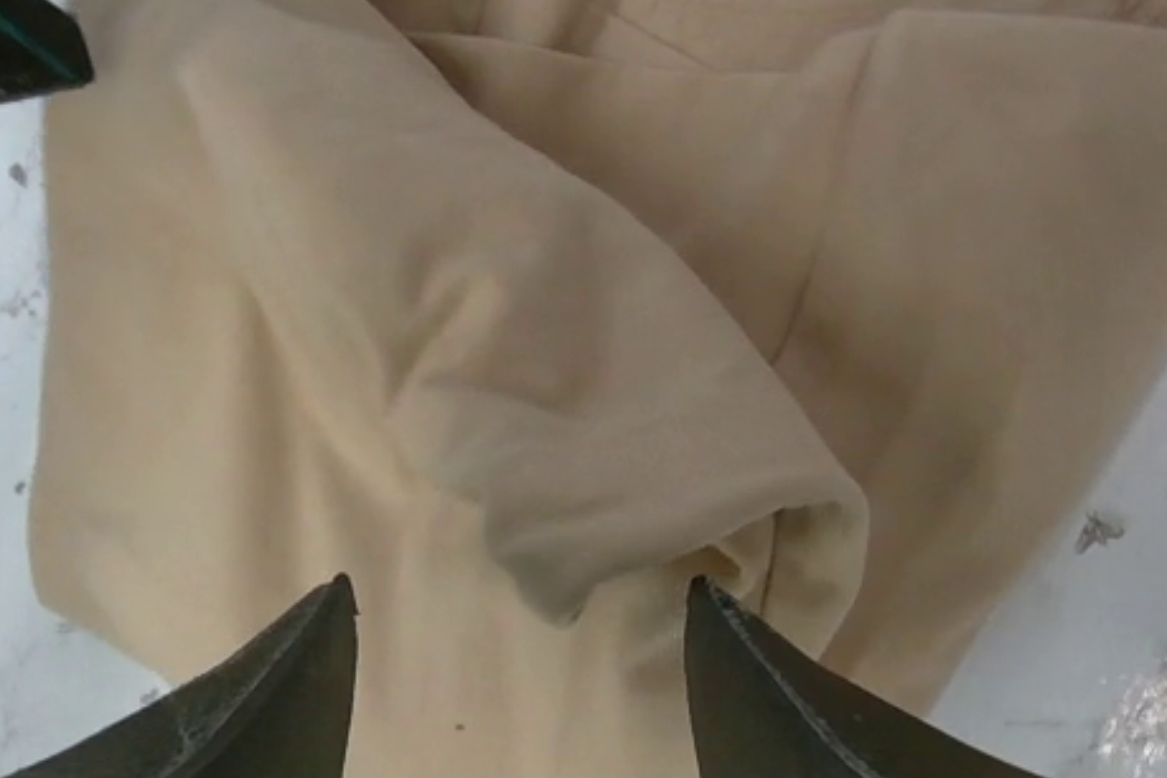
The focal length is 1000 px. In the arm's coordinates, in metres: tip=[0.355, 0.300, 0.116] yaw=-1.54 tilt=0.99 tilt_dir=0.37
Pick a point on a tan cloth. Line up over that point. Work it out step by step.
Tan cloth: pixel (517, 222)
Where the gripper would land: (542, 607)
Offset right in the image ≈ -0.011 m
Offset up in the image ≈ 0.066 m
Image right, in the arm's axes = (cos(yaw), sin(yaw)) = (cos(-1.54), sin(-1.54)) = (0.031, -1.000)
Image up, in the arm's axes = (-sin(yaw), cos(yaw)) = (1.000, 0.031)
Move = offset right × image right + offset up × image up = -0.011 × (0.031, -1.000) + 0.066 × (1.000, 0.031) = (0.066, 0.013) m
New position = tip + move = (0.355, 0.300) + (0.066, 0.013) = (0.421, 0.313) m
Length of the move = √(0.066² + 0.013²) = 0.067 m
Lined up before the move (within 0.02 m)? 0.067 ≥ 0.02, so no
